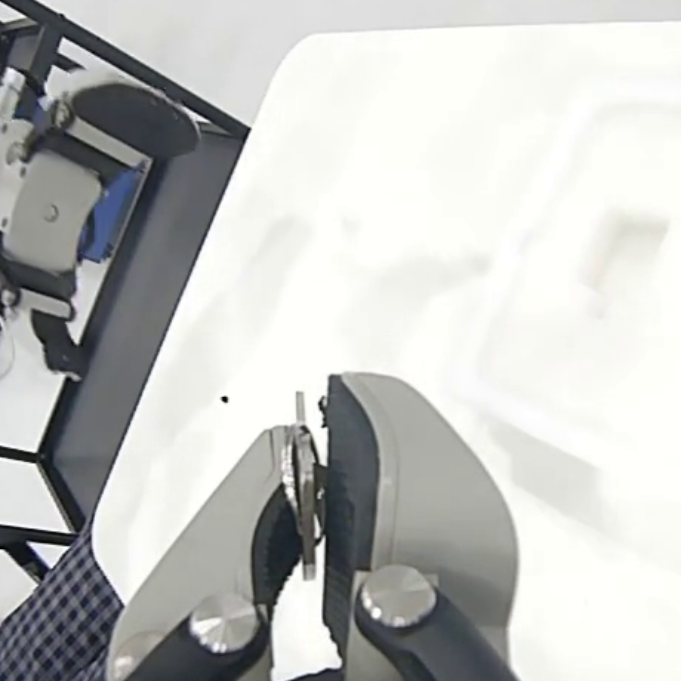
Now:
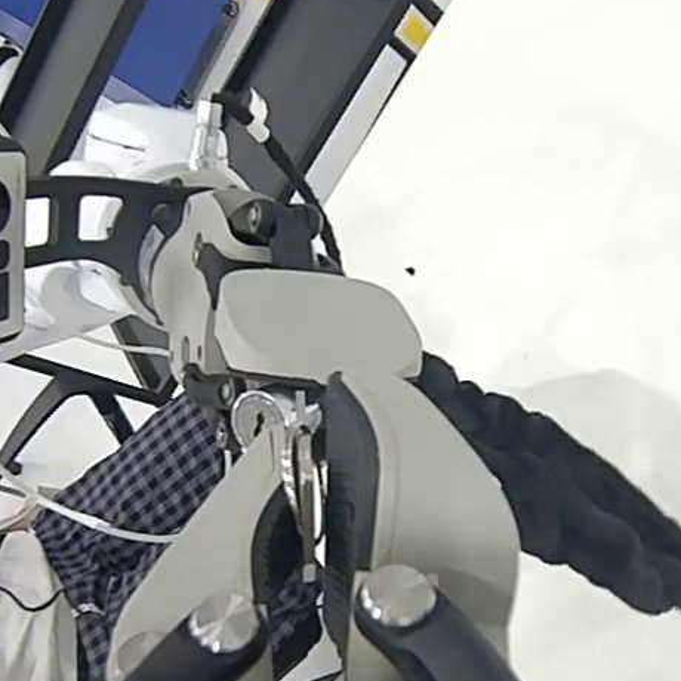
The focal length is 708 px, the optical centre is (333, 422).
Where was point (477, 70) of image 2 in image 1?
[261, 219]
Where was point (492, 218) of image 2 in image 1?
[279, 343]
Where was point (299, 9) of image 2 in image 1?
[176, 165]
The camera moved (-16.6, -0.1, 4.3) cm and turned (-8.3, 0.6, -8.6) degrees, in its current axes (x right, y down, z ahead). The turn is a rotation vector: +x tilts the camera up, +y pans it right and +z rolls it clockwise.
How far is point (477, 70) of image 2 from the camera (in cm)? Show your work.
In image 1: (261, 219)
Lens distortion: small
With the camera's turn undone = (261, 219) rotated by (8.3, -0.6, 8.6) degrees = (290, 93)
Shift in x = 290 - 477 = -187 px
Pixels from centre = 290 - 333 = -43 px
Depth = (focal length · move right - pixels from centre · move ahead) / shift = (708 · (-16.6) - (-43) · 4.3) / (-187) = (-11752.8 - (-184.9)) / (-187) = -11567.9 / (-187) = 61.9 cm
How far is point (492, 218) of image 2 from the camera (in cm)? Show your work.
In image 1: (279, 343)
Lens distortion: small
With the camera's turn undone = (279, 343) rotated by (8.3, -0.6, 8.6) degrees = (291, 229)
Shift in x = 291 - 492 = -201 px
Pixels from centre = 291 - 333 = -42 px
Depth = (focal length · move right - pixels from centre · move ahead) / shift = (708 · (-16.6) - (-42) · 4.3) / (-201) = (-11752.8 - (-180.6)) / (-201) = -11572.2 / (-201) = 57.6 cm
